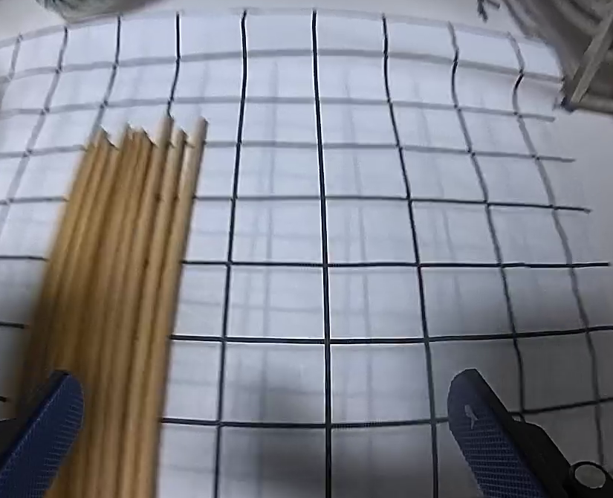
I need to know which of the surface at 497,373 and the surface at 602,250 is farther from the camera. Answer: The surface at 602,250.
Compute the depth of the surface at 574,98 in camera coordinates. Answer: 0.290 m.
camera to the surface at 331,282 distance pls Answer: 0.222 m.
